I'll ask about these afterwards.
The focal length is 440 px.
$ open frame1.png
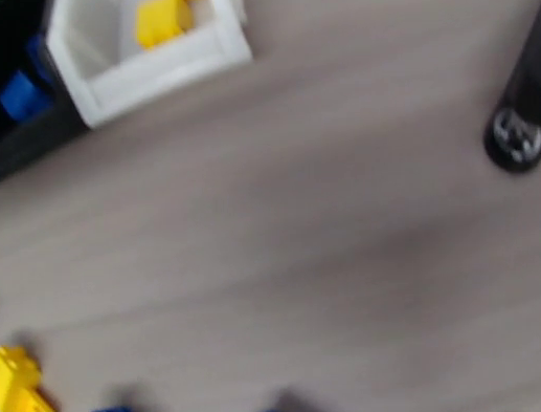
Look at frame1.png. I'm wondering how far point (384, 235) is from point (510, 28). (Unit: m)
0.165
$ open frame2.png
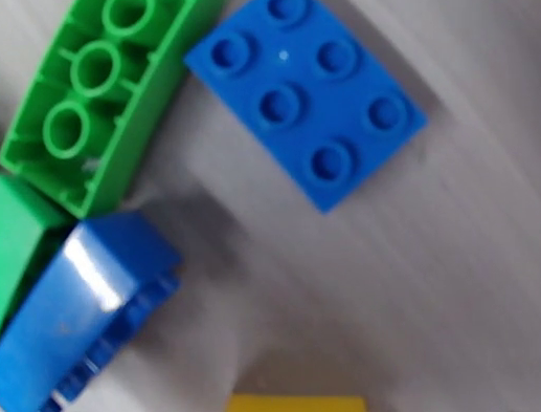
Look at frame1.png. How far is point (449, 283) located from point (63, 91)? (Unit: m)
0.262
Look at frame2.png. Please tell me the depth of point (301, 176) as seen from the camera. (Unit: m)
0.093
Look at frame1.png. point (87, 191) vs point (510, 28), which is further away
point (87, 191)
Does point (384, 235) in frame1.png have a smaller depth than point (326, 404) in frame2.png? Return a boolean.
False
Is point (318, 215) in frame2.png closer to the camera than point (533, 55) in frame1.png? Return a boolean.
True
